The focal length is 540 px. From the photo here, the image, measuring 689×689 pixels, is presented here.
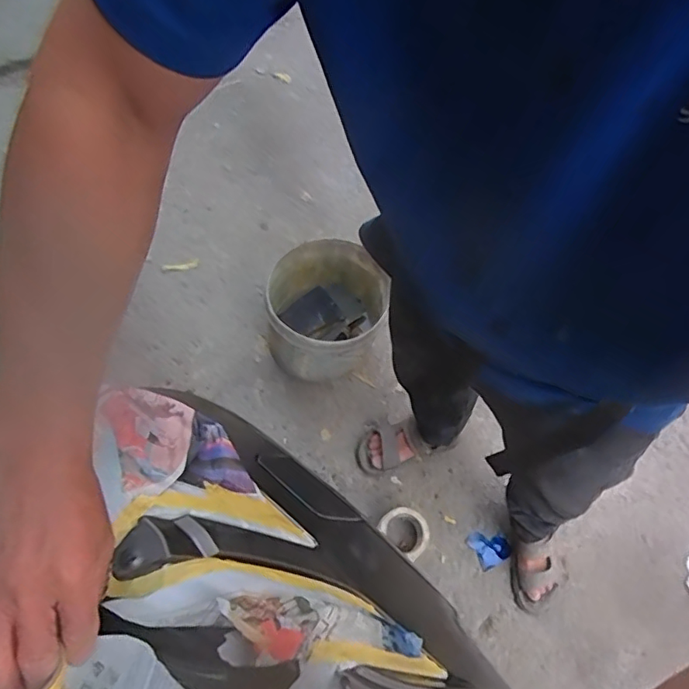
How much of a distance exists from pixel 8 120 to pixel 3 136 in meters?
0.105

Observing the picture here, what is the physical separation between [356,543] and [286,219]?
109.1 centimetres

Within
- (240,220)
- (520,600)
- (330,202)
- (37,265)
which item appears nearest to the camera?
(37,265)

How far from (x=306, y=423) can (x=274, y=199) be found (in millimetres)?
668

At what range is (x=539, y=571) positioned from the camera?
112.4 cm

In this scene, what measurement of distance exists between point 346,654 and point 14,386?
325mm

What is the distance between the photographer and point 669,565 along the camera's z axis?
1217 mm

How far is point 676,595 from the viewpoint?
119.5cm

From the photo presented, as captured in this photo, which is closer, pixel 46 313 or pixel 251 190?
pixel 46 313

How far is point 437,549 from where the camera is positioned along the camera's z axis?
1157 millimetres

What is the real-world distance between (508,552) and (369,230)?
0.890 m

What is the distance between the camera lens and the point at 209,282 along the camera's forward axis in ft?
4.337

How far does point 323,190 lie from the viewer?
5.278 feet

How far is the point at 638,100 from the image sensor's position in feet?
0.646

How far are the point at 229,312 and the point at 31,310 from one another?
1.020 meters

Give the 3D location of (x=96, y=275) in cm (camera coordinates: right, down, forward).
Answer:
(-15.1, -4.2, 32.8)

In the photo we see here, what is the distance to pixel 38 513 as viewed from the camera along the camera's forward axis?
32.2cm

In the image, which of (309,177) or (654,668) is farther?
(309,177)

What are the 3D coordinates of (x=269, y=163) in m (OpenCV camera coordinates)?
(-0.216, -0.522, 1.554)

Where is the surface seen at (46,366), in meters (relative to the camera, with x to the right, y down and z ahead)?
(-0.182, 0.014, 0.330)

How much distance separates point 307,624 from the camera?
411 millimetres

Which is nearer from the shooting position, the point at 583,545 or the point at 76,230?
the point at 76,230

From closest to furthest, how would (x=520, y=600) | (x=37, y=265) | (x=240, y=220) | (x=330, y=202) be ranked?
(x=37, y=265), (x=520, y=600), (x=240, y=220), (x=330, y=202)
